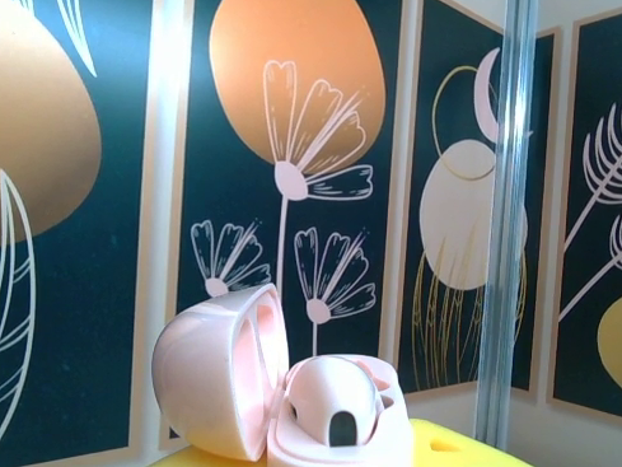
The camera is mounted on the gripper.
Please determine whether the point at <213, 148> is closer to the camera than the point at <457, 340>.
Yes.

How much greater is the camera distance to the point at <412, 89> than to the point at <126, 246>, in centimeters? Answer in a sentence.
The point at <412, 89> sits 24.1 cm further back.

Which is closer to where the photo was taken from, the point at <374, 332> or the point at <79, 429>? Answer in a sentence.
The closer one is the point at <79, 429>.

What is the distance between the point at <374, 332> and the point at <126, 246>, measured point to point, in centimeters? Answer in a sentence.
I get 36.8 cm.

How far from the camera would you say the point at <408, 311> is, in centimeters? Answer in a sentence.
I'd say 76.0 cm.

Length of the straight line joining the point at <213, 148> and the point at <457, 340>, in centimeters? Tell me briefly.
Somewhere around 52.1 cm.

